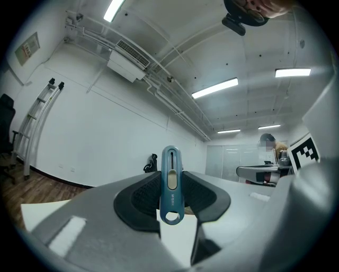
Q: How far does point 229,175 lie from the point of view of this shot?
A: 2073 millimetres
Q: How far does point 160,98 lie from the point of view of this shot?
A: 1365 millimetres
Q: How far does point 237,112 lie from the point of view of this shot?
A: 1726 millimetres
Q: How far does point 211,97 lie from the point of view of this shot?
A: 1581 millimetres
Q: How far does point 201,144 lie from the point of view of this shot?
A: 2893 millimetres
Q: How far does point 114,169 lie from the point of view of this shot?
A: 963 millimetres
